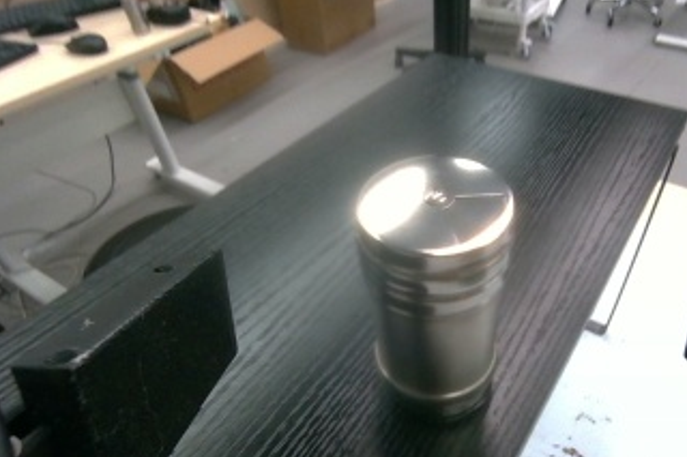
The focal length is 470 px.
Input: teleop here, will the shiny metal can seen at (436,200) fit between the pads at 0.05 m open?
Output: yep
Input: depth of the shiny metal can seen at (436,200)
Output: 11.8 cm
